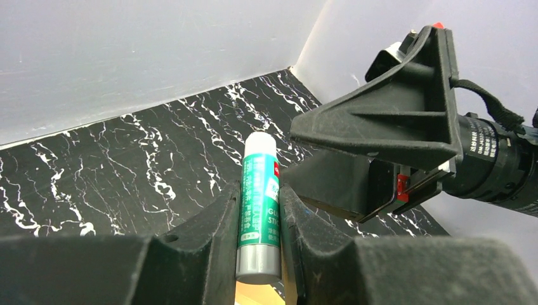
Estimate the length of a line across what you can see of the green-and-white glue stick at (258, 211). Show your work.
Physical span ≈ 7.6 cm
Edge pixels: (258, 132), (258, 284)
Span in the image = 284 − 132 = 152 px
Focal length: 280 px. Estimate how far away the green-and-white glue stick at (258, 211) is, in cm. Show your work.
Depth = focal length × physical span / span in the image = 280 × 7.6 / 152 = 14.0 cm
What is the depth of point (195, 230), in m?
0.083
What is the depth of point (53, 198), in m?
0.402
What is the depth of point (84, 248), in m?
0.033
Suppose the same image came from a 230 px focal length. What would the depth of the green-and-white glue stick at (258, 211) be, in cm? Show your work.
Depth = focal length × physical span / span in the image = 230 × 7.6 / 152 = 11.5 cm
